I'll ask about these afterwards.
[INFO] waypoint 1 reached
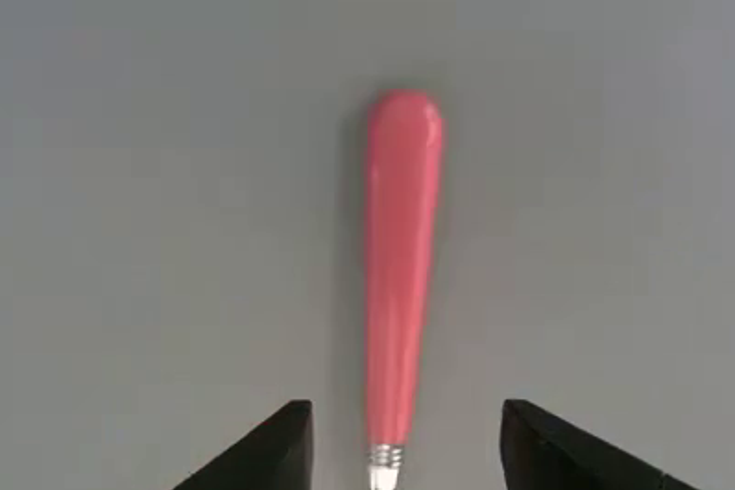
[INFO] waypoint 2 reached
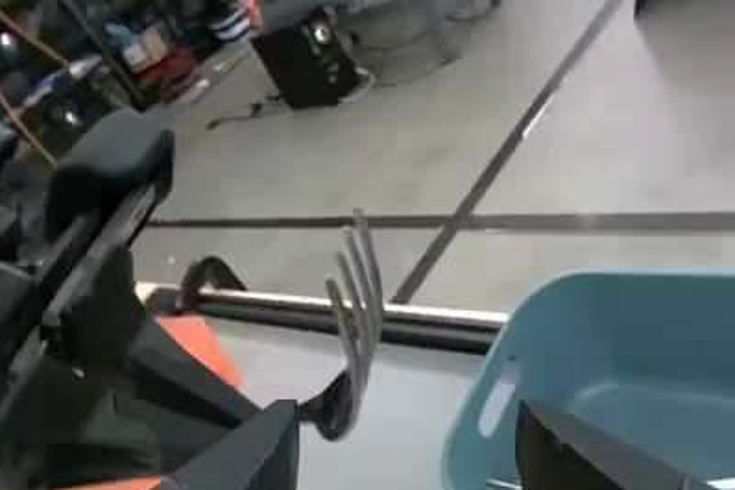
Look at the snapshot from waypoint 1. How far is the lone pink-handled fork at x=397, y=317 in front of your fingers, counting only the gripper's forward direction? Estimated 6.2 cm.
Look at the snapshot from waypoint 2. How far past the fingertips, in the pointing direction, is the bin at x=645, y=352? 20.0 cm ahead.
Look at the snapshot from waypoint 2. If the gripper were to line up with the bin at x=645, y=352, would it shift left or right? Right, that's it.
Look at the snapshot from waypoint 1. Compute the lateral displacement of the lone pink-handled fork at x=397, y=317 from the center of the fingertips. 0.1 cm to the left, more or less.
